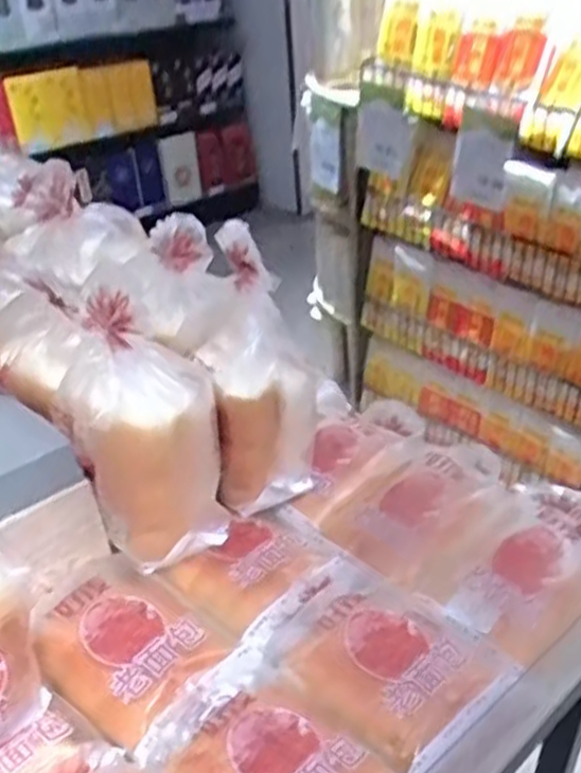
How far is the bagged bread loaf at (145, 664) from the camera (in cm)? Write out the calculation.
Opposite edges: (60, 584), (180, 696)
Actual span ≈ 15.0 cm
Span in the image = √((180 − 60)² + (696 − 584)²) = 164 px
Focal length ≈ 790 px
Depth = focal length × actual span ÷ span in the image = 790 × 15.0 ÷ 164 = 72.3 cm
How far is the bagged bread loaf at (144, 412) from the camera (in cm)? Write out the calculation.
Opposite edges: (93, 293), (194, 553)
Actual span ≈ 25.9 cm
Span in the image = √((194 − 93)² + (553 − 293)²) = 279 px
Depth = focal length × actual span ÷ span in the image = 790 × 25.9 ÷ 279 = 73.3 cm
